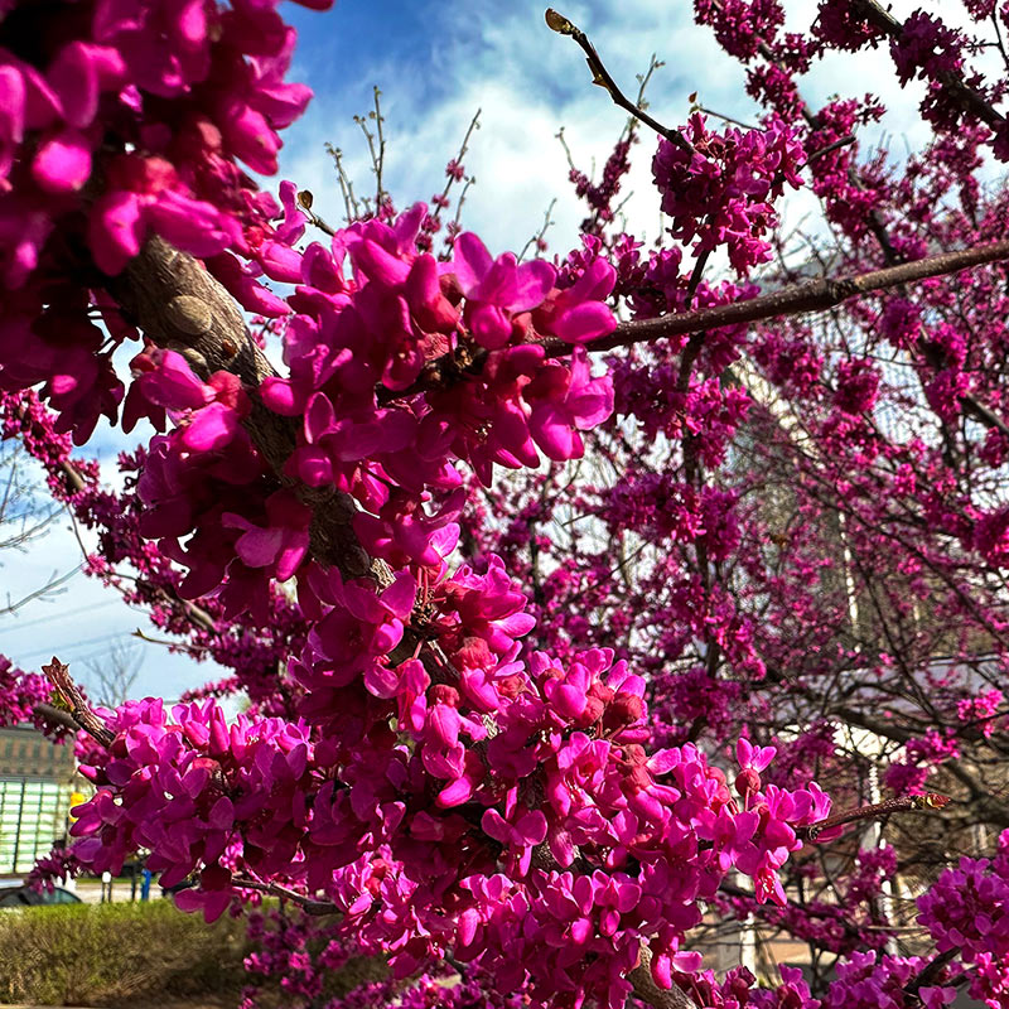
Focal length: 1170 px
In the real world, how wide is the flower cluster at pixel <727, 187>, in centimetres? It's about 5.0 centimetres across.
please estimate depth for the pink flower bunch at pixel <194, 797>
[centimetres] About 26.5 centimetres from the camera.
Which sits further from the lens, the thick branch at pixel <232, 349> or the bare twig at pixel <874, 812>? The bare twig, it's more distant.
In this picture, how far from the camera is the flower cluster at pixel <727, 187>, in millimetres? Looks like 373 millimetres.
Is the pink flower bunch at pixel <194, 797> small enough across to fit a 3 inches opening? yes
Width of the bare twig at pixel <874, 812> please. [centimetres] Something like 0.4 centimetres.
